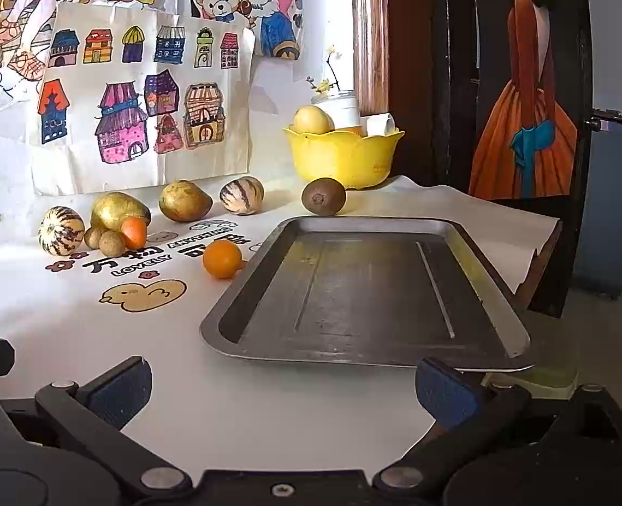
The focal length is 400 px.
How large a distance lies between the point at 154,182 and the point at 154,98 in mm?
120

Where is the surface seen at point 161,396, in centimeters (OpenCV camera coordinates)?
(-7.7, 7.5, 19.4)

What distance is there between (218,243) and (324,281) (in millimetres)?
94

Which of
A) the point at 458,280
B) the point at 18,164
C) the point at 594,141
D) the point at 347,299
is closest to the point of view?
the point at 347,299

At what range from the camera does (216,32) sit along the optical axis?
562 mm

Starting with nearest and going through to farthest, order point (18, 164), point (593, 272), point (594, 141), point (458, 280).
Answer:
1. point (458, 280)
2. point (18, 164)
3. point (594, 141)
4. point (593, 272)

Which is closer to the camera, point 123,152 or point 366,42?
point 123,152

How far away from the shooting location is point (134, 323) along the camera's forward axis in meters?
0.262

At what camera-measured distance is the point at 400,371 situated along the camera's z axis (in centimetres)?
22.2

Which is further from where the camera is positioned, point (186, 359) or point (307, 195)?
point (307, 195)

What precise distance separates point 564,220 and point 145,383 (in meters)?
1.523

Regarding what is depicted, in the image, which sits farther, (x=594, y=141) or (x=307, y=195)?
(x=594, y=141)

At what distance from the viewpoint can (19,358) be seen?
20.7 cm

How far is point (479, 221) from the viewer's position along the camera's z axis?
1.753 feet

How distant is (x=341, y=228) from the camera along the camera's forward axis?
464 millimetres

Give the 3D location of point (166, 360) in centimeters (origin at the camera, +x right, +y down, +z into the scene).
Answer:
(-8.4, 6.3, 22.4)

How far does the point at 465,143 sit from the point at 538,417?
97.9 cm

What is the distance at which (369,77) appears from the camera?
0.728 metres

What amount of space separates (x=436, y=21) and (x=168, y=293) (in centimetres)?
86.1

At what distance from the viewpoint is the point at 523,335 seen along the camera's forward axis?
0.714 ft

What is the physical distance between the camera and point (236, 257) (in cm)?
33.4

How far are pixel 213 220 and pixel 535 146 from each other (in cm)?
102.0

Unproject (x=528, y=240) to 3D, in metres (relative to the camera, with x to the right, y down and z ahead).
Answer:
(0.271, -0.016, 0.458)
